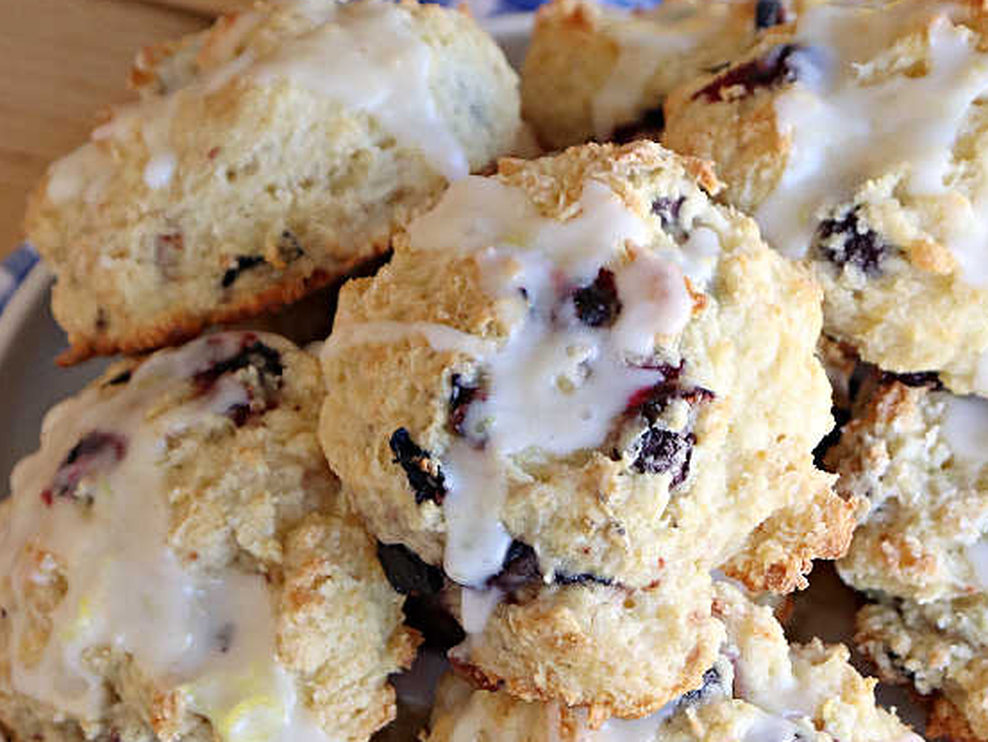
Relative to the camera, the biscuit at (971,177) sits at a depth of 41.7 cm.
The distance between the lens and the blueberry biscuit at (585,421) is 39.0 cm.
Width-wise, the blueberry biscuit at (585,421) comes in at 7.5 cm.
